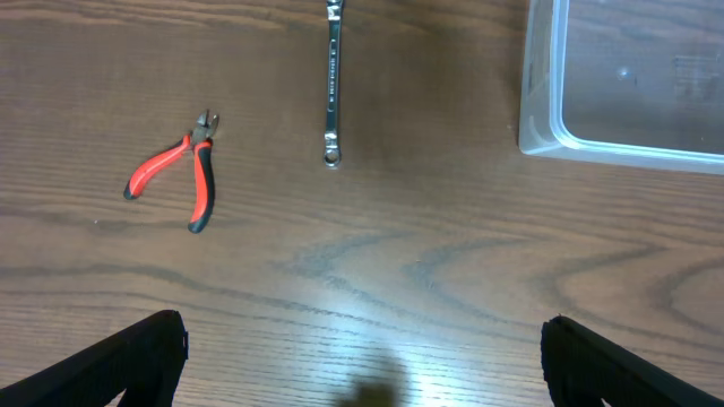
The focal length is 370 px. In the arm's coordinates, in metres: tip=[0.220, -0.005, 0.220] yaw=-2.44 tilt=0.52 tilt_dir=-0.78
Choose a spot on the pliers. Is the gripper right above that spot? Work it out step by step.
Pliers: at (195, 141)
Where the gripper would land: (375, 257)
Offset right in the image ~ -0.166 m
Offset up in the image ~ 0.102 m
Image right, in the arm's axes = (cos(yaw), sin(yaw)) = (cos(-2.44), sin(-2.44)) = (-0.764, -0.645)
Image up, in the arm's axes = (-sin(yaw), cos(yaw)) = (0.645, -0.764)
Move = offset right * image right + offset up * image up = -0.166 * (-0.764, -0.645) + 0.102 * (0.645, -0.764) = (0.193, 0.029) m
Target = tip + move = (0.220, -0.005) + (0.193, 0.029) = (0.413, 0.024) m
Distance to move = sqrt(0.193**2 + 0.029**2) = 0.195 m
Lined up (within 0.02 m)? 0.195 >= 0.02, so no
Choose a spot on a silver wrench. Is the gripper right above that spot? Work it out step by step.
Silver wrench: at (333, 154)
Where the gripper would land: (375, 257)
Offset right in the image ~ -0.039 m
Offset up in the image ~ 0.092 m
Image right, in the arm's axes = (cos(yaw), sin(yaw)) = (cos(-2.44), sin(-2.44)) = (-0.764, -0.645)
Image up, in the arm's axes = (-sin(yaw), cos(yaw)) = (0.645, -0.764)
Move = offset right * image right + offset up * image up = -0.039 * (-0.764, -0.645) + 0.092 * (0.645, -0.764) = (0.089, -0.045) m
Target = tip + move = (0.220, -0.005) + (0.089, -0.045) = (0.309, -0.050) m
Distance to move = sqrt(0.089**2 + (-0.045)**2) = 0.100 m
Lined up (within 0.02 m)? 0.100 >= 0.02, so no
